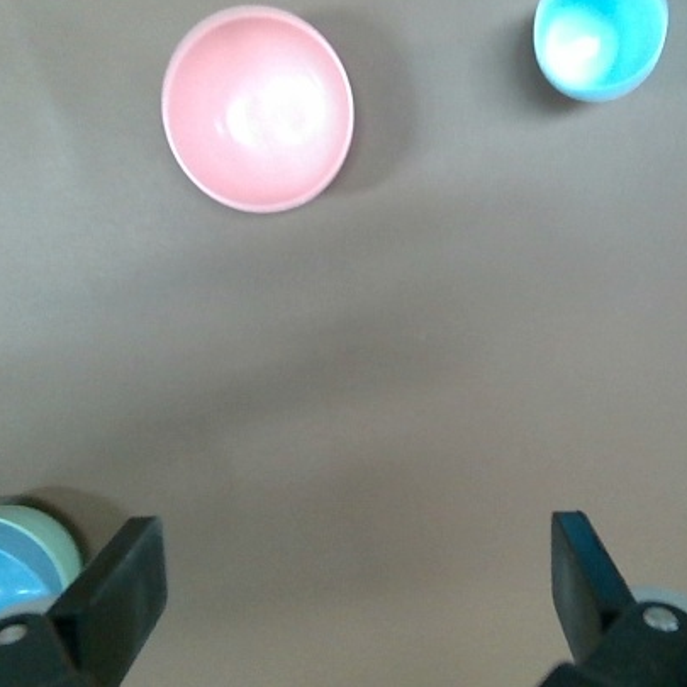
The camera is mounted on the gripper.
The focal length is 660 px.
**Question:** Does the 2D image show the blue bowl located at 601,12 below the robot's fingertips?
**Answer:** no

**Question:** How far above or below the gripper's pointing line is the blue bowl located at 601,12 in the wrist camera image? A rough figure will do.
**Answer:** up by 21 centimeters

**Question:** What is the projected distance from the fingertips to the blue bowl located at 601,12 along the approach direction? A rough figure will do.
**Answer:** 31 centimeters

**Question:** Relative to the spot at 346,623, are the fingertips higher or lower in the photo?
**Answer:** higher

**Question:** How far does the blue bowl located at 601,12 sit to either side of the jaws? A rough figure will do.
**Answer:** right by 15 centimeters

